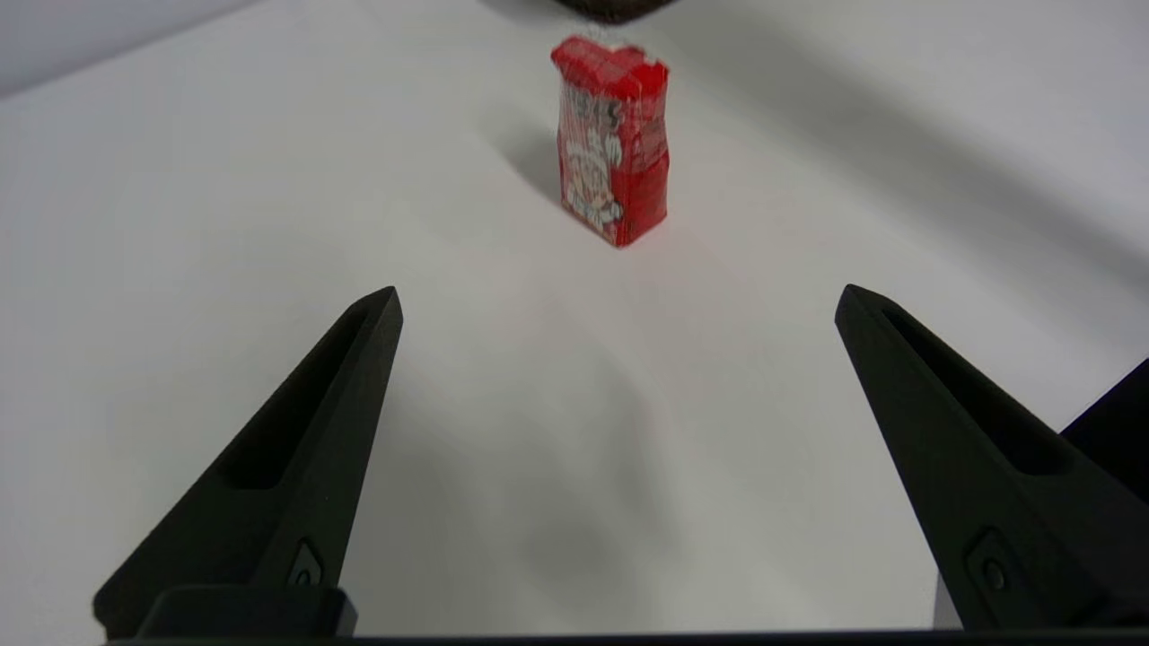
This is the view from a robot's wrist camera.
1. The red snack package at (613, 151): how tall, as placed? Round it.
3 inches
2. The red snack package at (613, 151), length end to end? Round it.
4 inches
